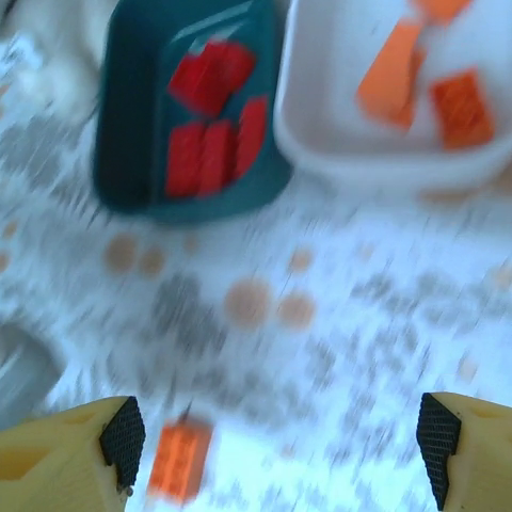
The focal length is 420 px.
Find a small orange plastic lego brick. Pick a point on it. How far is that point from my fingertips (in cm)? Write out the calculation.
Where the fingertips would meet: at (281, 414), depth ≈ 9.3 cm
Small orange plastic lego brick: at (461, 107), depth ≈ 27.3 cm
Ahead = object depth − fingertip depth = 27.3 − 9.3 = 18.0 cm
Right of the fingertips ≈ 12.1 cm
Down from the fingertips ≈ -13.4 cm
Distance = √(ahead² + right² + down²) = √(18.0² + 12.1² + (-13.4)²) = 25.5 cm
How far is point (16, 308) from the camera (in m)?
0.432
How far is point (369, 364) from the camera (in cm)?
27.8
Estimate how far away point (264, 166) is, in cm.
28.1
